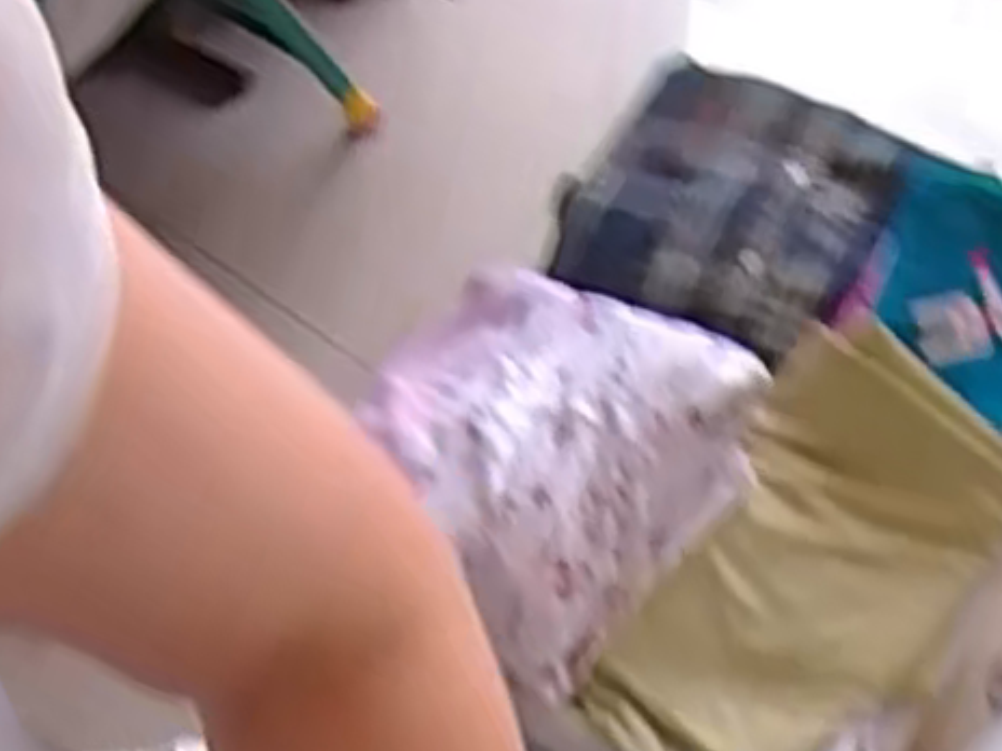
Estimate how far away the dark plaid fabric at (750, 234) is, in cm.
95.8
